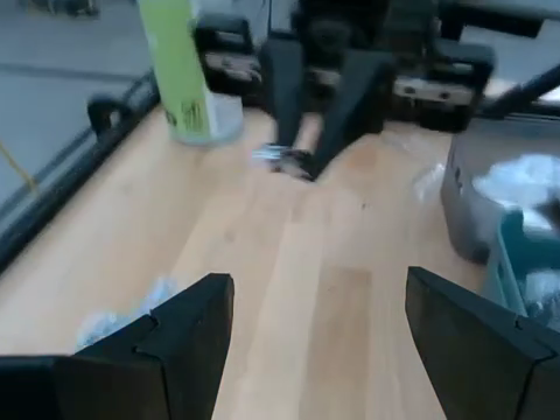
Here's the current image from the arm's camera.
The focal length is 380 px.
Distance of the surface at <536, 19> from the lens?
74.7 cm
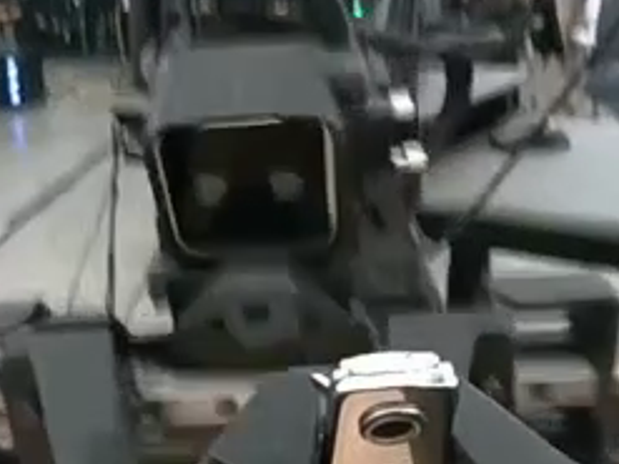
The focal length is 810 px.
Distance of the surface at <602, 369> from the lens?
21.0 cm
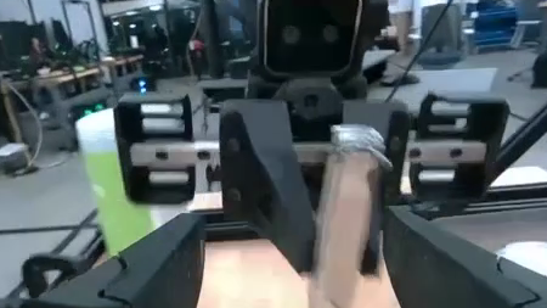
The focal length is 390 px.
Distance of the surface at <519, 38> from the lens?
504.6 cm
